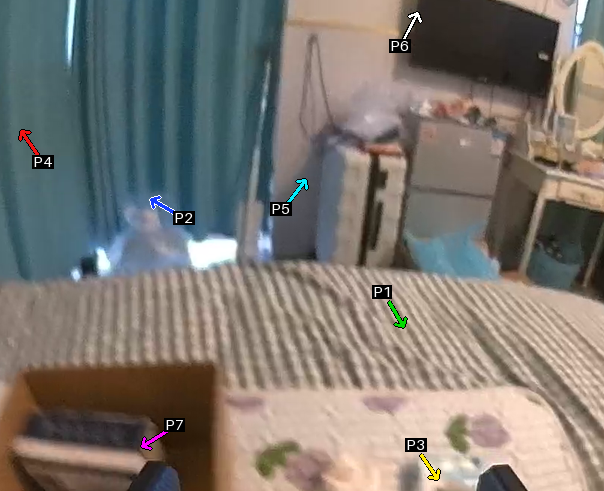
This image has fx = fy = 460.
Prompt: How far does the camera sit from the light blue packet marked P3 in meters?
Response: 0.36 metres

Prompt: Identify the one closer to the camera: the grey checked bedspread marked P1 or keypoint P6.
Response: the grey checked bedspread marked P1

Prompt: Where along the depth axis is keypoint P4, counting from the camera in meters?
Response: 1.42 metres

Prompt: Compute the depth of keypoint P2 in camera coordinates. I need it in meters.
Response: 2.12 metres

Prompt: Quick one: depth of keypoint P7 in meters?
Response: 0.30 metres

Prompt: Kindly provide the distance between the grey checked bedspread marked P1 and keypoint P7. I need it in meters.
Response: 0.38 metres

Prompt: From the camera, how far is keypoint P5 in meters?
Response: 2.20 metres

